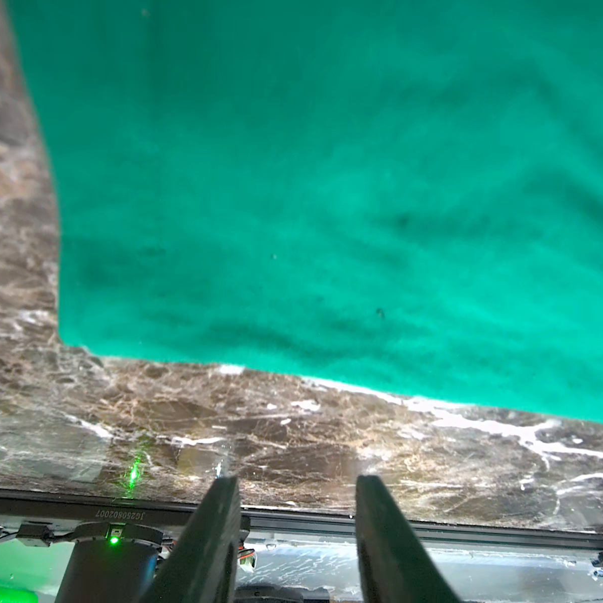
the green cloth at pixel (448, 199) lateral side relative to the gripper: Right.
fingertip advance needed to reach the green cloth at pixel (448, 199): 2 cm.
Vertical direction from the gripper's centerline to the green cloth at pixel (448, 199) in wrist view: Up.
